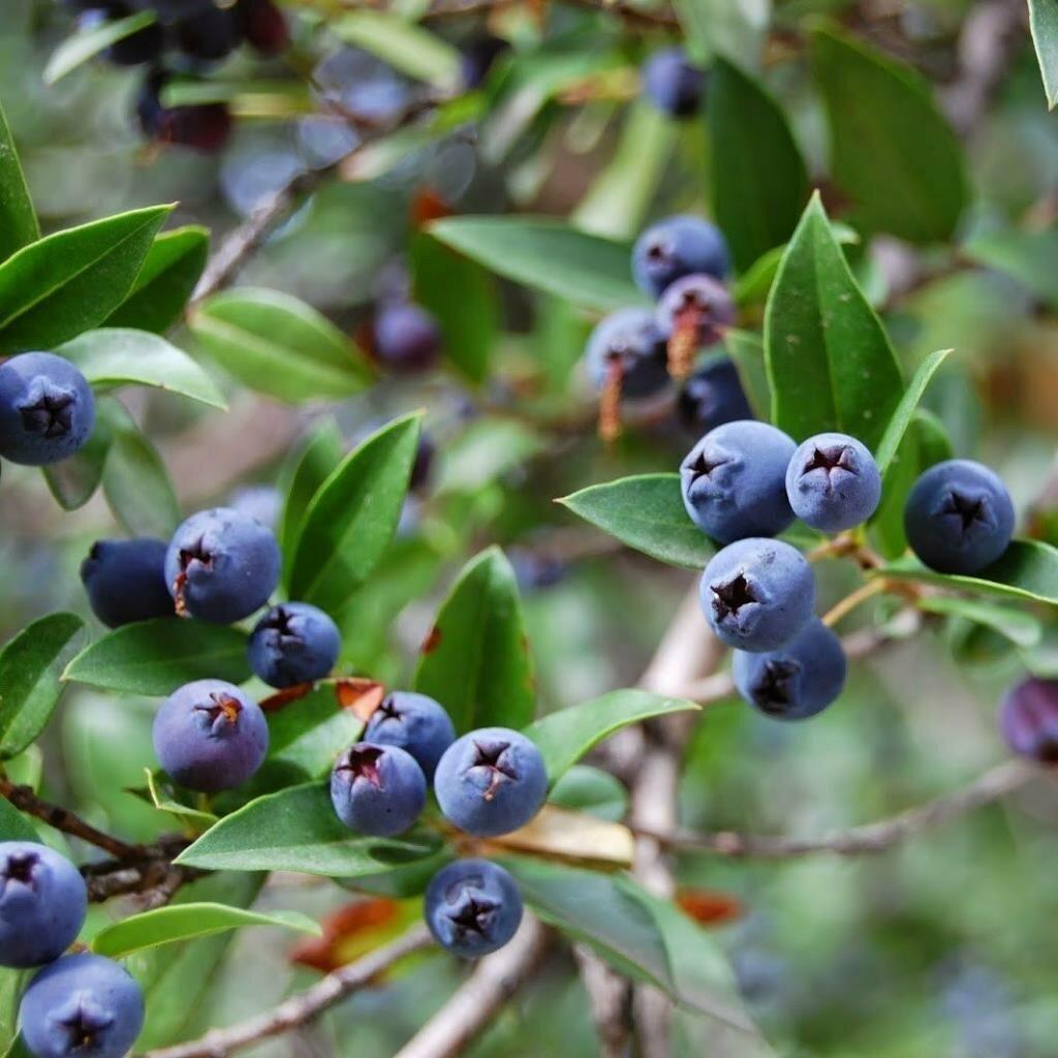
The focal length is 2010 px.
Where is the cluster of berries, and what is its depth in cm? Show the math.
Location: (782, 579)
Edge pixels: (703, 598), (985, 468)
Apparent span = sqrt((985 - 703)^2 + (598 - 468)^2) = 311 px
Real span: about 2.4 cm
Distance = focal length * real span / apparent span = 2010 * 2.4 / 311 = 15.5 cm
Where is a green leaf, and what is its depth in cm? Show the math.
Location: (298, 840)
Edge pixels: (181, 852), (437, 844)
Apparent span = sqrt((437 - 181)^2 + (852 - 844)^2) = 256 px
Real span: about 2.0 cm
Distance = focal length * real span / apparent span = 2010 * 2.0 / 256 = 15.7 cm
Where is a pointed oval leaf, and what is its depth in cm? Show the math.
Location: (826, 342)
Edge pixels: (812, 195), (846, 433)
Apparent span = sqrt((846 - 812)^2 + (433 - 195)^2) = 240 px
Real span: about 2.0 cm
Distance = focal length * real span / apparent span = 2010 * 2.0 / 240 = 16.8 cm
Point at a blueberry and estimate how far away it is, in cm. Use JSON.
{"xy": [739, 480], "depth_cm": 15.2}
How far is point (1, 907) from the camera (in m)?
0.142
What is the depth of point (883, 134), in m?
0.218
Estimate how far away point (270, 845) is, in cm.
15.2
